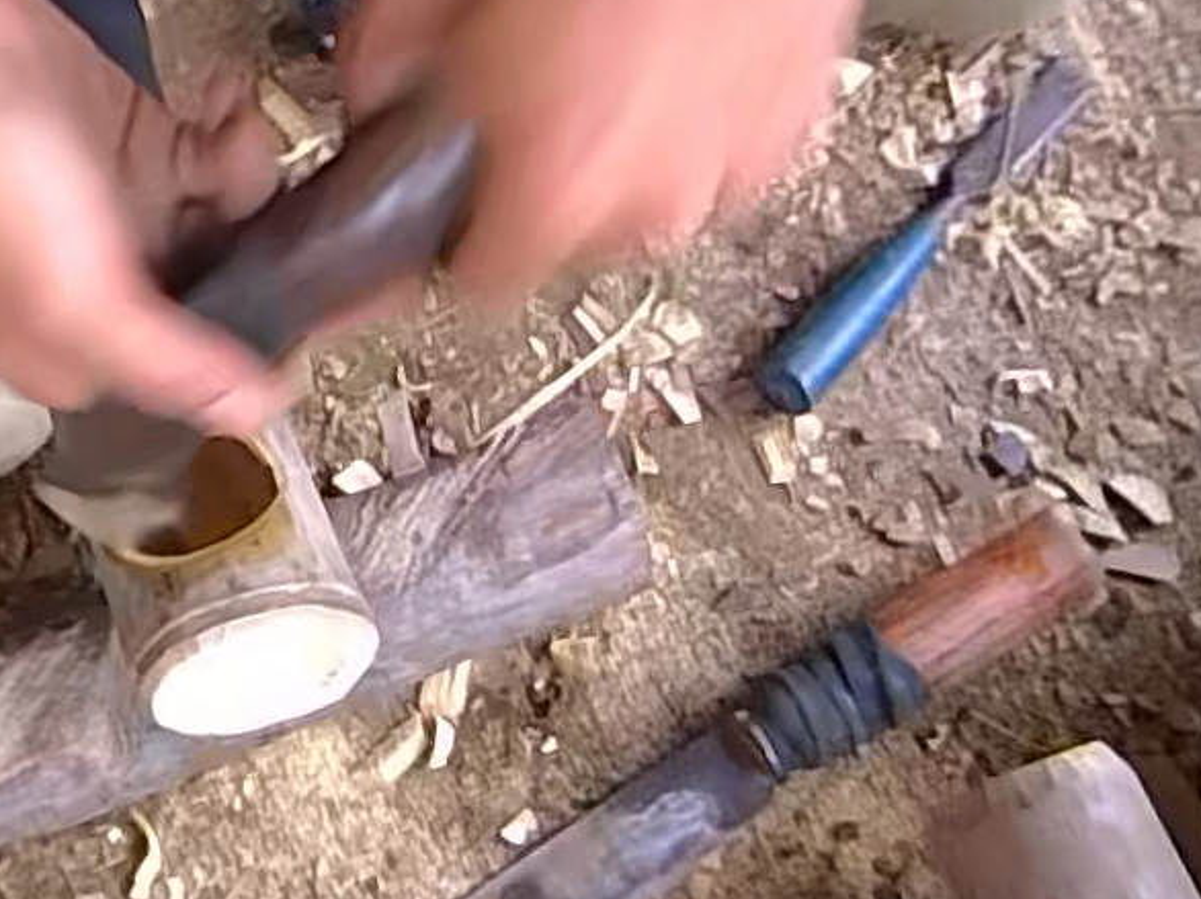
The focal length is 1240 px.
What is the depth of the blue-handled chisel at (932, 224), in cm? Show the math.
Opposite edges: (1076, 62), (765, 406)
Real size ≈ 19.5 cm
Size in the image = √((1076 − 765)² + (406 − 62)²) = 464 px
Depth = focal length × real size / size in the image = 1240 × 19.5 / 464 = 52.1 cm
